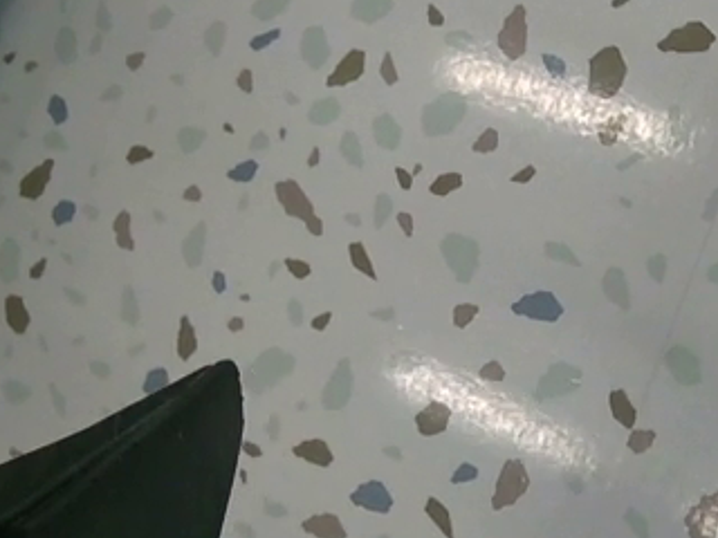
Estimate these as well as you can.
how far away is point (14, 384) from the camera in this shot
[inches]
18.2

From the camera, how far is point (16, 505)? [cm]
9.1

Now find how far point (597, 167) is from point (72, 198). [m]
0.261

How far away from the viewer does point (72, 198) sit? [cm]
44.9

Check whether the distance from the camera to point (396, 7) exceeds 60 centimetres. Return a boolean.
false

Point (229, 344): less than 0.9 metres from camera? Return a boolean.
true

